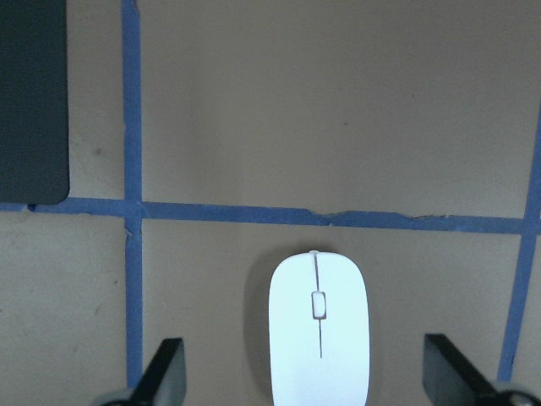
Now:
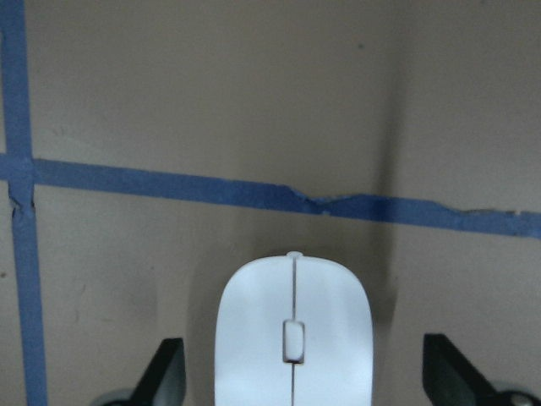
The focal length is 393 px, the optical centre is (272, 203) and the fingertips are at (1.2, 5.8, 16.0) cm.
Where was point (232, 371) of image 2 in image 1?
[280, 328]
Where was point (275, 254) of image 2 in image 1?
[302, 252]
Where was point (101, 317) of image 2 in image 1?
[184, 306]
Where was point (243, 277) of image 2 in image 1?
[283, 266]
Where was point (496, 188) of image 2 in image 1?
[432, 202]
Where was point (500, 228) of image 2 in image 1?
[437, 227]
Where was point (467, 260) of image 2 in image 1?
[420, 249]
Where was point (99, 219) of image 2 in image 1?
[185, 239]
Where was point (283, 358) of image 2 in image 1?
[313, 316]
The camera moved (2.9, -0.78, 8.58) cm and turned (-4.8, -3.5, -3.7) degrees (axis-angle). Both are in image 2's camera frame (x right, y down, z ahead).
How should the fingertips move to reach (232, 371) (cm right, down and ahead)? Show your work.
In image 1: (280, 328)
Lens distortion: small
With the camera's turn undone = (280, 328) rotated by (4.8, 3.5, 3.7) degrees = (297, 294)
Shift in y = 294 - 371 = -77 px
Pixels from centre = 294 - 203 = 91 px
Depth = (focal length * move down - pixels from centre * move ahead) / shift = (393 * (-0.78) - 91 * 8.58) / (-77) = (-306.54 - 780.78) / (-77) = -1087.32 / (-77) = 14.1 cm
Right of the camera = (x - centre x) * depth / focal length = (232 - 272) * 14.1 / 393 = -1.4 cm
Down from the camera = (y - centre y) * depth / focal length = (371 - 203) * 14.1 / 393 = 6.0 cm
Offset = (right, down, depth) - fingertips = (-1.4, 6.0, 14.1) - (1.2, 5.8, 16.0) = (-2.6, 0.2, -1.9) cm
Between the fingers? maybe
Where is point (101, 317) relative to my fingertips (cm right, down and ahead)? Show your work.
In image 1: (184, 306)
Lens distortion: small
With the camera's turn undone = (184, 306) rotated by (4.8, 3.5, 3.7) degrees = (205, 266)
Shift in x = 205 - 101 = 104 px
Pixels from centre = 205 - 272 = -67 px
Depth = (focal length * move right - pixels from centre * move ahead) / shift = (393 * 2.9 - (-67) * 8.58) / 104 = (1139.7 - (-574.86)) / 104 = 1714.56 / 104 = 16.5 cm
Right of the camera = (x - centre x) * depth / focal length = (101 - 272) * 16.5 / 393 = -7.2 cm
Down from the camera = (y - centre y) * depth / focal length = (317 - 203) * 16.5 / 393 = 4.8 cm
Offset = (right, down, depth) - fingertips = (-7.2, 4.8, 16.5) - (1.2, 5.8, 16.0) = (-8.4, -1.0, 0.5) cm
Between the fingers? no
